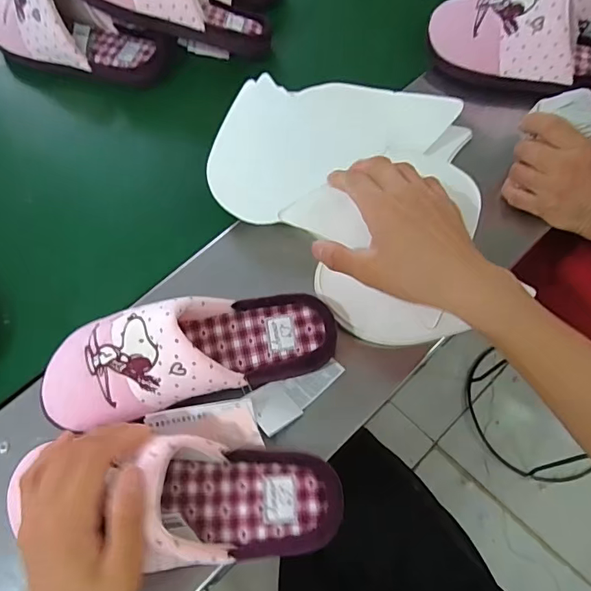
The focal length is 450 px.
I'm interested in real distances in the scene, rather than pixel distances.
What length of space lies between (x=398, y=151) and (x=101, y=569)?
454 millimetres

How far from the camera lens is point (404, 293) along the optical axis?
34.1 centimetres

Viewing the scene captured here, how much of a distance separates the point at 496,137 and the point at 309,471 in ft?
1.59

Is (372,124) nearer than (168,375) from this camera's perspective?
No

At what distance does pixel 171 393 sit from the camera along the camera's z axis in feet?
1.17

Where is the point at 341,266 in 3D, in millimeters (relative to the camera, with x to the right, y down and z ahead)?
(36, -21, 370)

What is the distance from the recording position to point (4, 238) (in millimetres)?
496

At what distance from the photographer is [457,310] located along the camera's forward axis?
0.33m

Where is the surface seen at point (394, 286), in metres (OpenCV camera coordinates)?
(0.075, -0.005, 0.345)

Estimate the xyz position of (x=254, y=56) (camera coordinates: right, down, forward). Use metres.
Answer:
(-0.053, -0.305, 0.638)

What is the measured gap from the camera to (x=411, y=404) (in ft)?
3.49

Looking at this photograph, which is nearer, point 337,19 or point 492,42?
point 492,42

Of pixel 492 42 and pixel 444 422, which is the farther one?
pixel 444 422

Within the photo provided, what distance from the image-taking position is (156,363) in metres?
0.35

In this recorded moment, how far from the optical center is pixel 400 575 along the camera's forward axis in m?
0.44

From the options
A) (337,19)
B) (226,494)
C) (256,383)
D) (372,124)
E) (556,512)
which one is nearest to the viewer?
(226,494)

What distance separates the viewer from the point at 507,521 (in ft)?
3.15

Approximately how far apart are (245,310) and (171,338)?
9.4 cm

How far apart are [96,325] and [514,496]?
1.02m

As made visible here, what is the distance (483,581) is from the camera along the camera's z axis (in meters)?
0.43

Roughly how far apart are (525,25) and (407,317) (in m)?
0.35

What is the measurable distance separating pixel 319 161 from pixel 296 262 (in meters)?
0.11

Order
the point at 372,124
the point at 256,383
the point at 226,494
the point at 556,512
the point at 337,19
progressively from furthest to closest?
the point at 556,512 > the point at 337,19 > the point at 372,124 > the point at 256,383 > the point at 226,494
